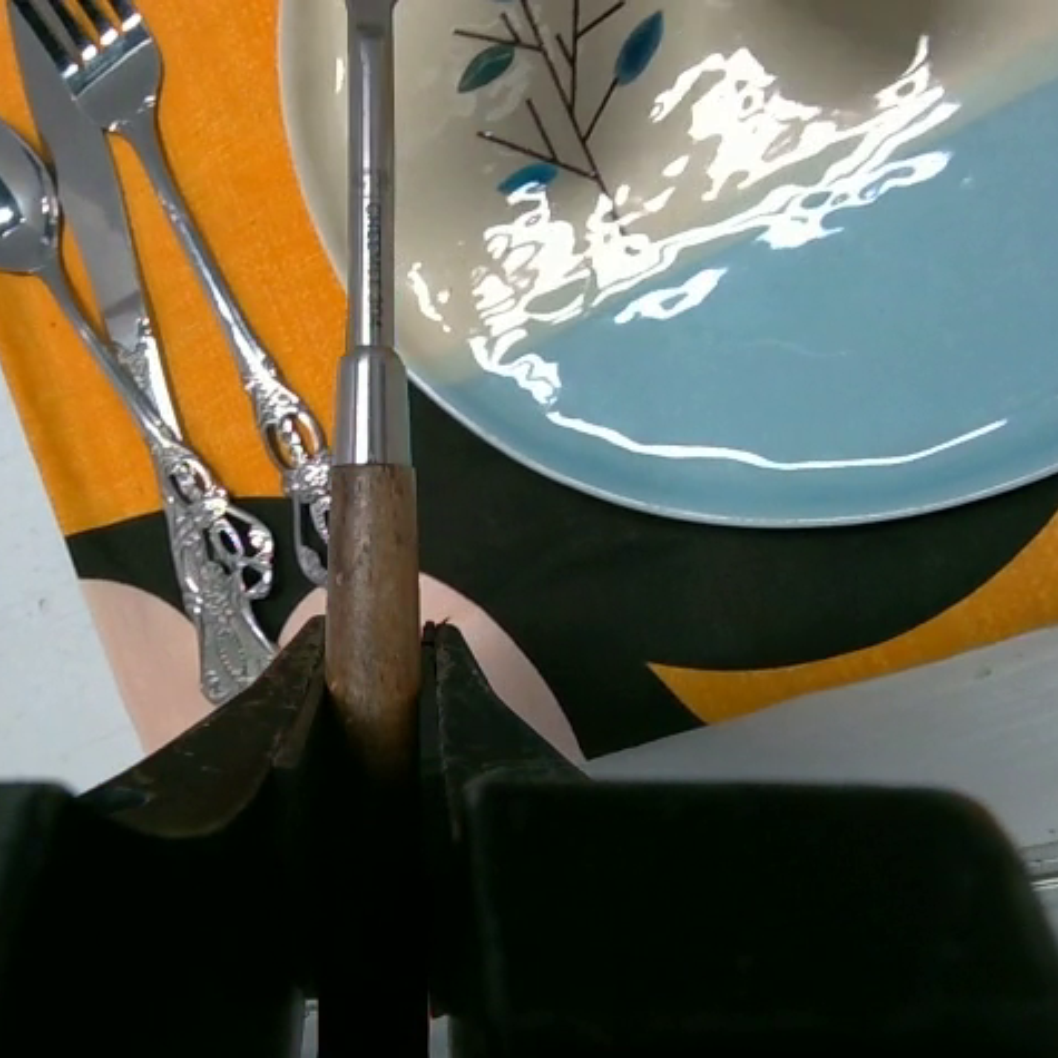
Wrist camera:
Given the plate and the wooden handle, return the one farther from the camera.

plate

Edge to edge, how wide is the wooden handle? (Unit: centimeters) Just the number.

1.1

What's the 3D distance the wooden handle @ <373, 589> to the plate @ <749, 261>? (Unit: centimeters) Just the number.

11.2

Work out how long the wooden handle is. (Unit: centimeters) Just the number.

3.7

